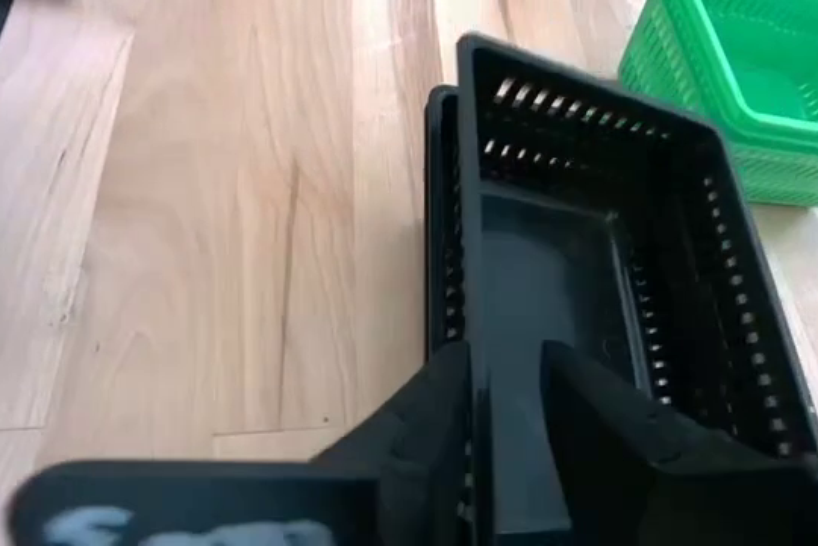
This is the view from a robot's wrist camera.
(1) Euclidean distance, fingertips → the green basket at (802, 70), in mm? Roughly is fine. Answer in JSON.
Solution: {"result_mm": 321}
